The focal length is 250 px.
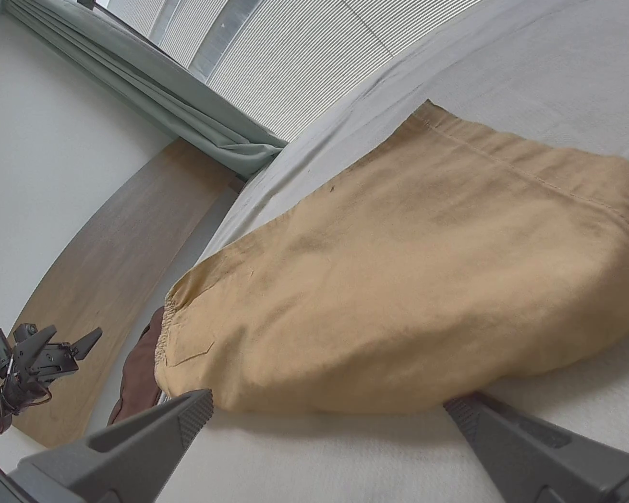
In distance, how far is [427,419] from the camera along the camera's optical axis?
0.258ft

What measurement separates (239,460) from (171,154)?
137.5cm

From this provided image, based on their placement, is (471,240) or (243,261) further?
(243,261)

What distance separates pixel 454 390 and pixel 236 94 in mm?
1389

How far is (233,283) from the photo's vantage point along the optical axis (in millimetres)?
301

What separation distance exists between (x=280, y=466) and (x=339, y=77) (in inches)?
48.36

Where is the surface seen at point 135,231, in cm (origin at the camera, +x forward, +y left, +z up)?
(91.1, 74.4, 9.1)

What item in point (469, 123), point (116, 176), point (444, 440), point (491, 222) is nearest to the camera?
point (444, 440)

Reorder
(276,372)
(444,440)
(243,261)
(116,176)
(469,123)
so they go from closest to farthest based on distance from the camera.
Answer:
(444,440) → (276,372) → (469,123) → (243,261) → (116,176)

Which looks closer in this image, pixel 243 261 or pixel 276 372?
pixel 276 372

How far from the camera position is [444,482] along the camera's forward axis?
0.057m

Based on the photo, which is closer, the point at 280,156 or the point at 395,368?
the point at 395,368

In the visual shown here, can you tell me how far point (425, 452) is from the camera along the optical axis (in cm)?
6.9

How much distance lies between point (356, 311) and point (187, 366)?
0.207 m

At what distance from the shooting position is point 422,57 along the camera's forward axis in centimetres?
43.0

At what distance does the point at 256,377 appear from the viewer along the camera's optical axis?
12.6 centimetres

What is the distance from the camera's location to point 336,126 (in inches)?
20.89

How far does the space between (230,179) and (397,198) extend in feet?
4.359

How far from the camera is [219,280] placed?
1.120ft

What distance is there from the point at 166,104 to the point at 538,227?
4.718 feet

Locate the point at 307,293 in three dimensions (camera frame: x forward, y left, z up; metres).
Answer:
(0.150, 0.004, -0.025)

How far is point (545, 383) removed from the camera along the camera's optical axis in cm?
5.4

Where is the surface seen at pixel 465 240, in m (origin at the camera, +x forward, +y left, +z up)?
(0.094, -0.063, 0.005)
